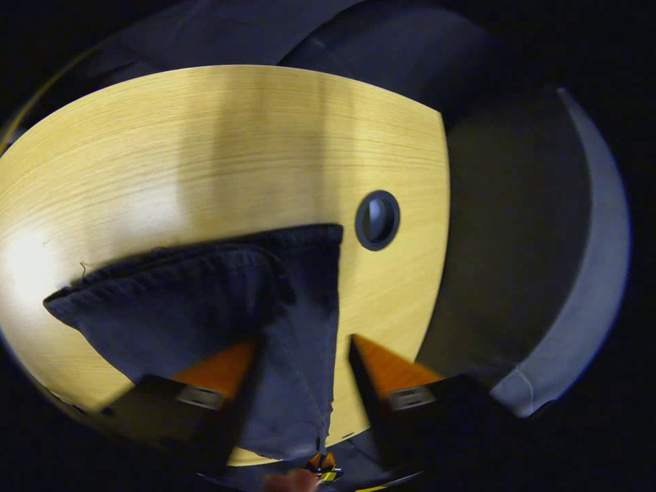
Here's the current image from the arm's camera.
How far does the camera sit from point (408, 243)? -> 23.7 centimeters
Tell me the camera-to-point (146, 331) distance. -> 8.9 centimeters
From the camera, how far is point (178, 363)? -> 9.9 centimeters
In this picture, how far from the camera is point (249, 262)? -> 13.3 centimeters
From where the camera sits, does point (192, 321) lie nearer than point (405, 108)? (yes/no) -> yes
